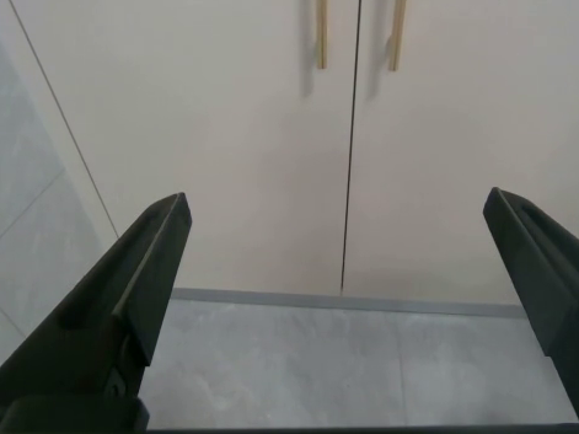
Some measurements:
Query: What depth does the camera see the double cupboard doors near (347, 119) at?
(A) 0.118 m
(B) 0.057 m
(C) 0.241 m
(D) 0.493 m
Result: D
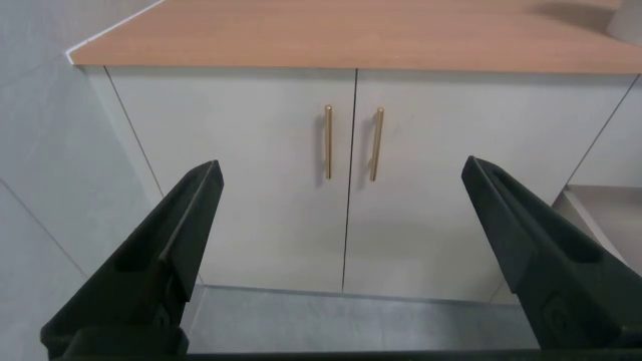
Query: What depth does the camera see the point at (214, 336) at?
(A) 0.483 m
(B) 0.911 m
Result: B
